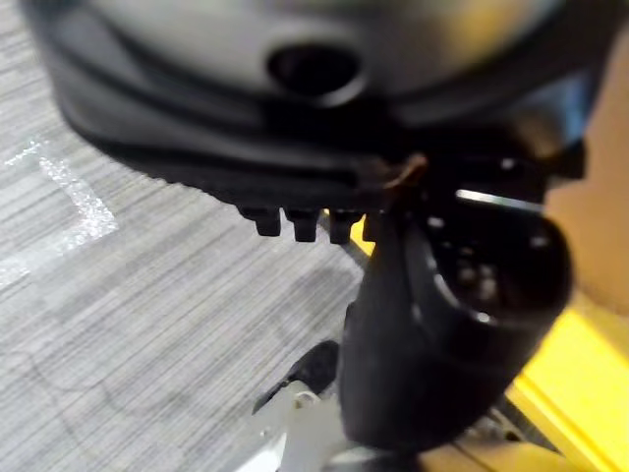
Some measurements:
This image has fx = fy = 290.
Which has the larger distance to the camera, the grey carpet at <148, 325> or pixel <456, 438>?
The grey carpet at <148, 325>.
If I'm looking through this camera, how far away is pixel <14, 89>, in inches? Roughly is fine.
Approximately 27 in.
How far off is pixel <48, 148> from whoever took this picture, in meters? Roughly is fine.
Approximately 0.66 m.
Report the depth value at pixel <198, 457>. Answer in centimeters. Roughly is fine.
Approximately 53 cm.
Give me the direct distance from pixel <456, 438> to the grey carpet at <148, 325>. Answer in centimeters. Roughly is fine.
Approximately 65 cm.
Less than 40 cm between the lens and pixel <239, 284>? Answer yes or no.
No.
